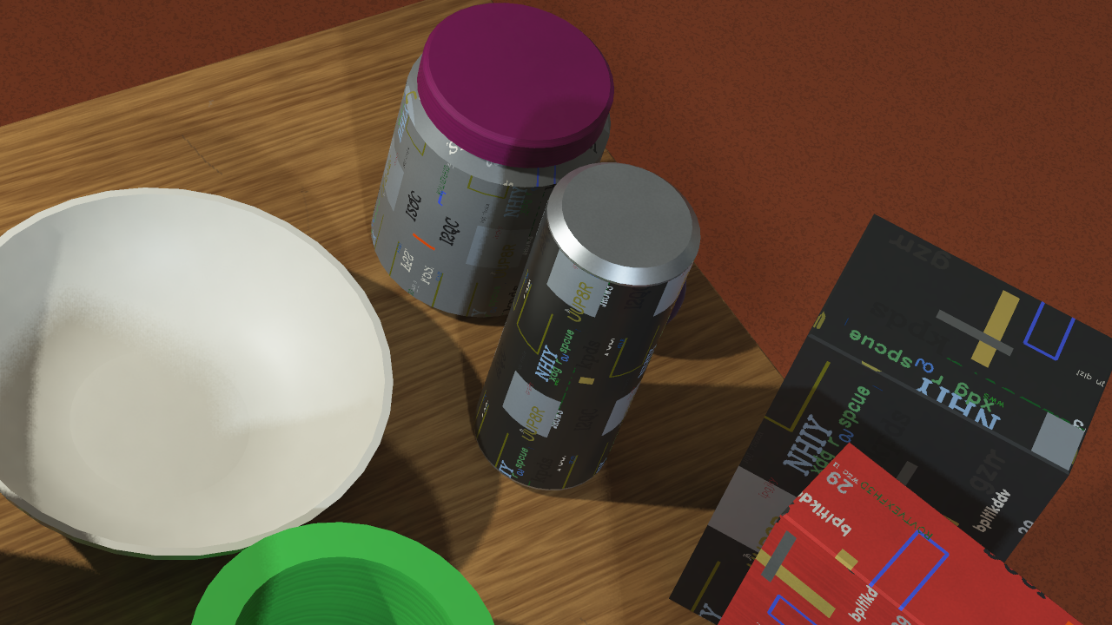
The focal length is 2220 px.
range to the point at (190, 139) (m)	0.895
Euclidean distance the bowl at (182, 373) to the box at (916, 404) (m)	0.283
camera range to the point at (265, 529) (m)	0.766
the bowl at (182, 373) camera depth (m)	0.821
